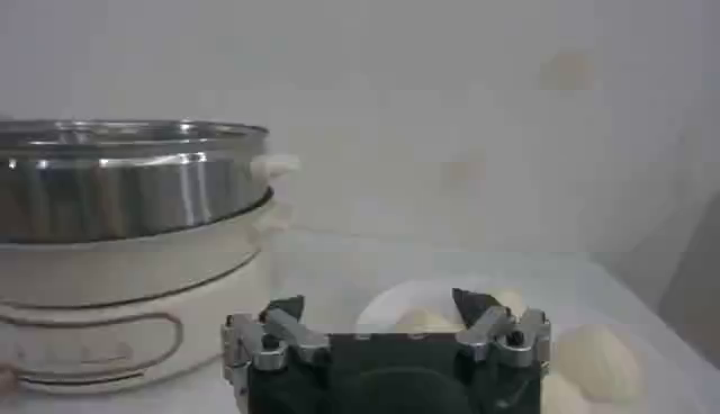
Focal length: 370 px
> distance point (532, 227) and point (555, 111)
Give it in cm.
Approx. 20.1 centimetres.
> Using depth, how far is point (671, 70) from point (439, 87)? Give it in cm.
Approx. 34.6 centimetres.
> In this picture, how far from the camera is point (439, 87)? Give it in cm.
Approx. 62.4 centimetres.
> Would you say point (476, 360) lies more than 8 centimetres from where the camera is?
Yes.
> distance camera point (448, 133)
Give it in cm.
Approx. 64.3 centimetres.
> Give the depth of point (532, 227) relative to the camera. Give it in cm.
Approx. 66.7 centimetres.
